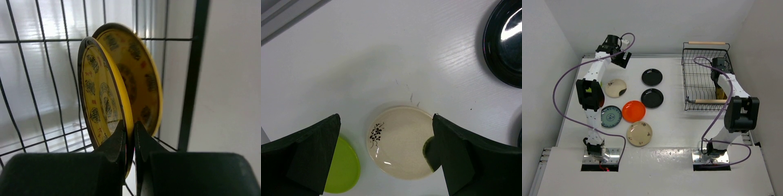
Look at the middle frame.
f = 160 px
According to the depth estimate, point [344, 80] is 31 centimetres from the camera.
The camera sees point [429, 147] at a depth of 30 centimetres.
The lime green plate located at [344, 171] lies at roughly 35 centimetres from the camera.
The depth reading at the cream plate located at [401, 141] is 31 centimetres.
